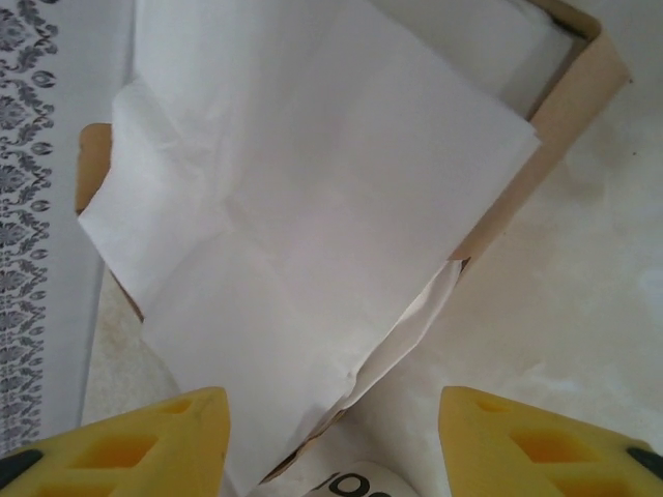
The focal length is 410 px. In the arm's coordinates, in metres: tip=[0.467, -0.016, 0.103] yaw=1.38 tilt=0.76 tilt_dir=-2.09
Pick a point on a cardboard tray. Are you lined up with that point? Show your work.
Cardboard tray: pixel (565, 94)
Spot straight below the gripper: (485, 305)
Offset right in the image ≈ 0.033 m
Offset up in the image ≈ 0.068 m
Image right, in the arm's axes = (cos(yaw), sin(yaw)) = (cos(1.38), sin(1.38)) = (0.190, 0.982)
Image up, in the arm's axes = (-sin(yaw), cos(yaw)) = (-0.982, 0.190)
Move = offset right × image right + offset up × image up = 0.033 × (0.190, 0.982) + 0.068 × (-0.982, 0.190) = (-0.061, 0.045) m
Target = tip + move = (0.467, -0.016) + (-0.061, 0.045) = (0.406, 0.029) m
Length of the move = √((-0.061)² + 0.045²) = 0.076 m
Lined up (within 0.02 m)? 0.076 ≥ 0.02, so no
